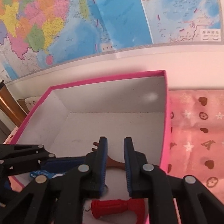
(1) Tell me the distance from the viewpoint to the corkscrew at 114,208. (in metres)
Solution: 0.171m
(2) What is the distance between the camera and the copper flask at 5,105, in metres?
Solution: 0.411m
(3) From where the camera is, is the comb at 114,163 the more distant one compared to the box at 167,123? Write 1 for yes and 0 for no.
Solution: 1
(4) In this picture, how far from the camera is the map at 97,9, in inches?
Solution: 7.9in
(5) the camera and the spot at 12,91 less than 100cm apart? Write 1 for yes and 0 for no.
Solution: 1
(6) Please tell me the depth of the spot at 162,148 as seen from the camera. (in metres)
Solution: 0.127m
